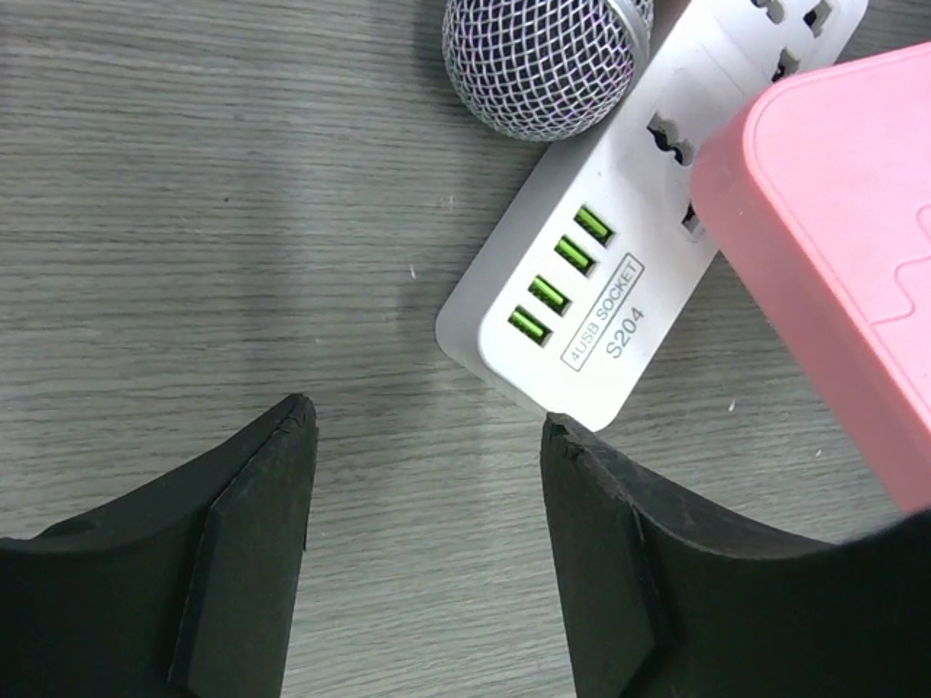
- left/right shift for the pink adapter @ <876, 181>: 3 inches to the right.
